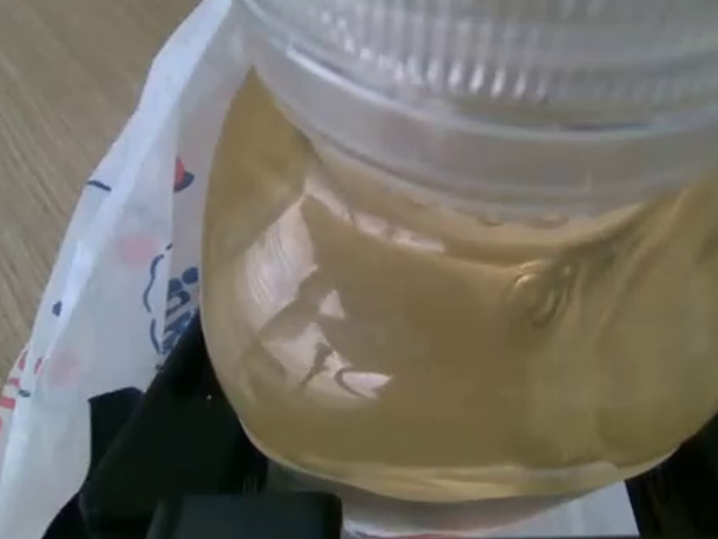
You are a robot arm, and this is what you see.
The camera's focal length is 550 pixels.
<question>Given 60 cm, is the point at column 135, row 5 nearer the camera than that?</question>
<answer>yep</answer>
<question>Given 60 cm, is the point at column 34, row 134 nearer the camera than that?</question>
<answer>yep</answer>
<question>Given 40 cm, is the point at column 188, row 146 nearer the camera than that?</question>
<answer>yep</answer>
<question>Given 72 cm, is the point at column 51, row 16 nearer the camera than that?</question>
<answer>yep</answer>
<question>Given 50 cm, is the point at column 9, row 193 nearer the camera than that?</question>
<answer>yep</answer>
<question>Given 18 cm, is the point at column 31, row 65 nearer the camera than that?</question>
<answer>nope</answer>
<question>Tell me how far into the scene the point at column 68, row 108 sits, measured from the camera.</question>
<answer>29.6 cm, roughly.</answer>
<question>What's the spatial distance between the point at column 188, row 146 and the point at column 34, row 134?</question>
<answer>About 16.5 cm apart.</answer>
